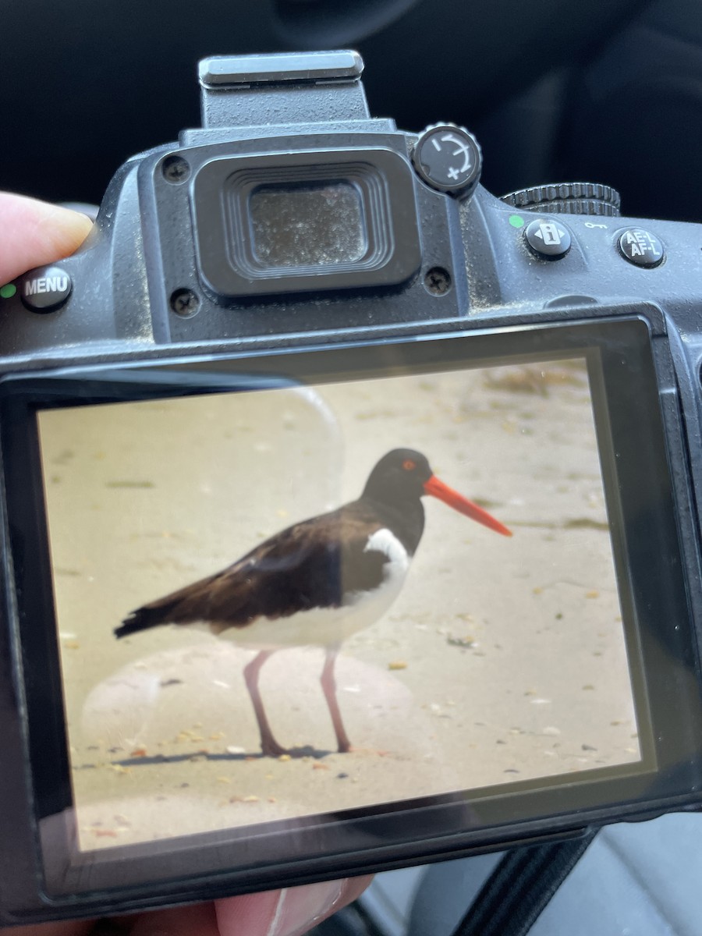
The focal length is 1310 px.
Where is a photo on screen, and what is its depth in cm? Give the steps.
Position in the image: (384, 621)
Endpoints: (61, 635), (613, 565)
Span in the image = sqrt((613 - 61)^2 + (635 - 565)^2) = 556 px
Actual span: about 6.2 cm
Depth = focal length * actual span / span in the image = 1310 * 6.2 / 556 = 14.6 cm
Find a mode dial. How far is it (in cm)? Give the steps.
Position in the image: (567, 198)
Endpoints: (501, 197), (621, 200)
Span in the image = sqrt((621 - 501)^2 + (200 - 197)^2) = 120 px
Actual span: about 1.4 cm
Depth = focal length * actual span / span in the image = 1310 * 1.4 / 120 = 15.3 cm
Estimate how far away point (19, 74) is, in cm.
16.9
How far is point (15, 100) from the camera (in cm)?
17.3
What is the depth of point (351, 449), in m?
0.149
